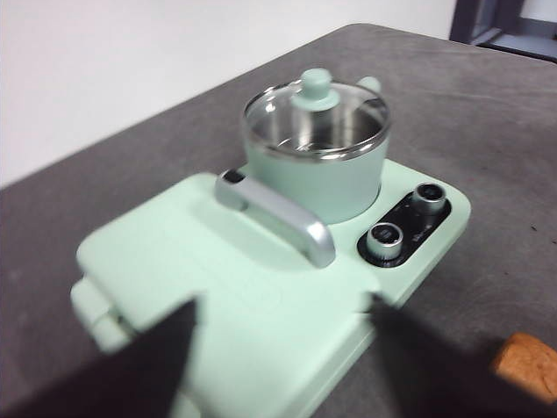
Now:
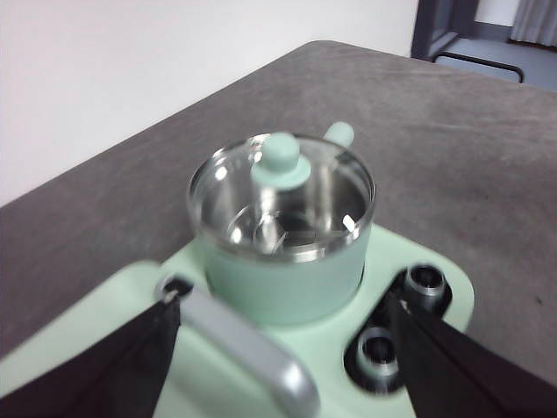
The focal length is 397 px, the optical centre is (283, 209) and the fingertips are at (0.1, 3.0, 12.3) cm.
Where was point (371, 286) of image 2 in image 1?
[384, 201]
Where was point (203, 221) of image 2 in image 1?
[255, 133]
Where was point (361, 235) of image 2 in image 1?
[375, 149]
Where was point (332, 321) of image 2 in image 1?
[350, 221]
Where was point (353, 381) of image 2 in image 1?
[363, 259]
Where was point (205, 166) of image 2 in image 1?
[257, 99]
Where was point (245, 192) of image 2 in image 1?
[287, 130]
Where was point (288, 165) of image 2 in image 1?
[321, 92]
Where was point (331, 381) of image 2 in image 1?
[346, 257]
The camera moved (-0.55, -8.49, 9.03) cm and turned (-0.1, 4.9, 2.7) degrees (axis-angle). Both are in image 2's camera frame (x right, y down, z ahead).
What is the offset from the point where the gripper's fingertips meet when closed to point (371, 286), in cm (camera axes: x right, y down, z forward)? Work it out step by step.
Same point in image 1: (384, 201)
Lens distortion: small
With the camera's turn undone = (384, 201) rotated by (0.1, -4.9, -2.7) degrees = (348, 197)
Disparity in y = 197 - 286 = -89 px
Pixels from centre = 197 - 209 = -12 px
Depth = (focal length × move down - pixels from centre × move ahead) / disparity = (397 × (-8.49) - (-12) × 9.03) / (-89) = (-3370.53 - (-108.36)) / (-89) = -3262.17 / (-89) = 36.7 cm
Right of the camera = (x - centre x) × depth / focal length = (371 - 283) × 36.7 / 397 = 8.1 cm
Down from the camera = (y - centre y) × depth / focal length = (286 - 209) × 36.7 / 397 = 7.1 cm
Offset = (right, down, depth) - fingertips = (8.1, 7.1, 36.7) - (0.1, 3.0, 12.3) = (8.0, 4.1, 24.4) cm
Would closing now pinch that exact spot? no
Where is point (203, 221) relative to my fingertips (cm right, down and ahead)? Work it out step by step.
Same point in image 1: (255, 133)
Lens distortion: small
With the camera's turn undone = (255, 133) rotated by (0.1, -4.9, -2.7) degrees = (217, 134)
Disparity in y = 134 - 221 = -87 px
Pixels from centre = 134 - 209 = -75 px
Depth = (focal length × move down - pixels from centre × move ahead) / disparity = (397 × (-8.49) - (-75) × 9.03) / (-87) = (-3370.53 - (-677.25)) / (-87) = -2693.28 / (-87) = 31.0 cm
Right of the camera = (x - centre x) × depth / focal length = (203 - 283) × 31.0 / 397 = -6.2 cm
Down from the camera = (y - centre y) × depth / focal length = (221 - 209) × 31.0 / 397 = 0.9 cm
Offset = (right, down, depth) - fingertips = (-6.2, 0.9, 31.0) - (0.1, 3.0, 12.3) = (-6.3, -2.1, 18.7) cm
Would closing now pinch that exact spot? no
